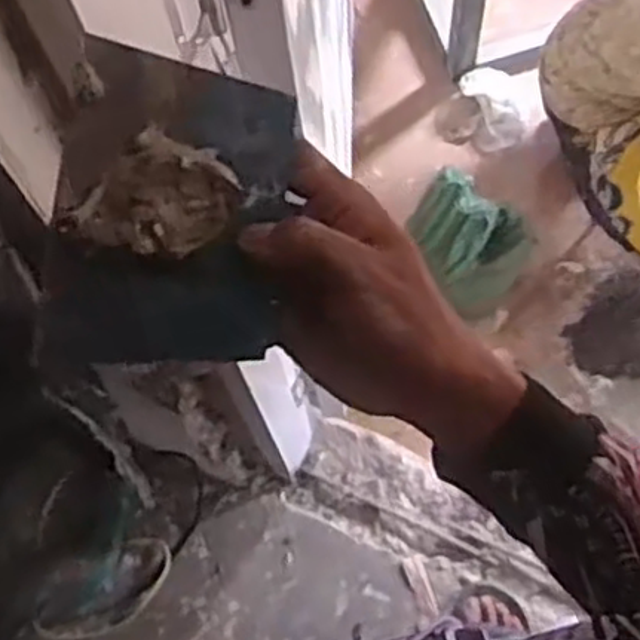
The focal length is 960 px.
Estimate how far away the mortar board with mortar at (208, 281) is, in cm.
42.0
